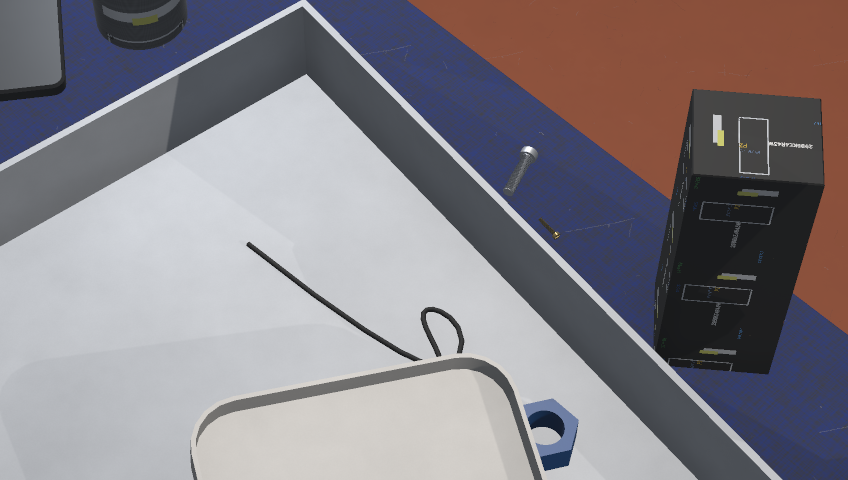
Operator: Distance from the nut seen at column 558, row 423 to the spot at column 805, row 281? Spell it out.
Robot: four feet
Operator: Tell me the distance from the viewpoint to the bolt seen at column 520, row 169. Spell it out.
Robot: four feet
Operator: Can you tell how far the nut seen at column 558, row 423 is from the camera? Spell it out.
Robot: four feet
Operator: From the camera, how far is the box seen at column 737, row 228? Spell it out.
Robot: four feet
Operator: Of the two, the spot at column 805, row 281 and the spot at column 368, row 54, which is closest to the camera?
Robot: the spot at column 368, row 54
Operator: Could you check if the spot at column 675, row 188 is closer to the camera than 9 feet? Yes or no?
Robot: yes
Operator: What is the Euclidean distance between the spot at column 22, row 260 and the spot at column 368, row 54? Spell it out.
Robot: one foot
